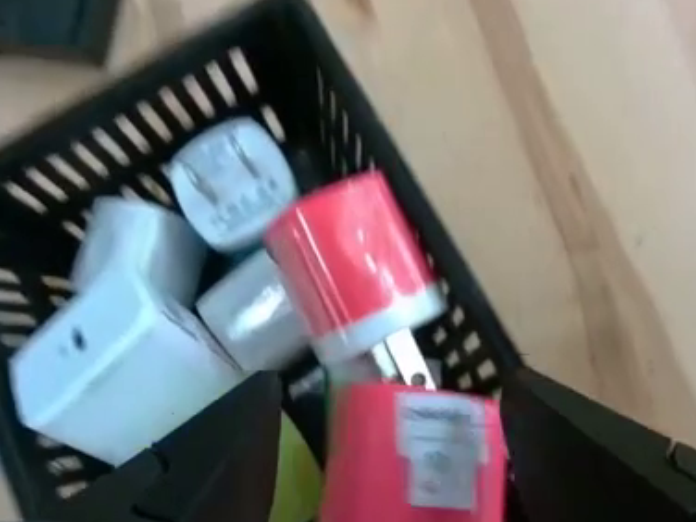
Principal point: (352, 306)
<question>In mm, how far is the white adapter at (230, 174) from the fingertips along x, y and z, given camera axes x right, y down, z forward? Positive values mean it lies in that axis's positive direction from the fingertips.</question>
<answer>-42, -52, 47</answer>
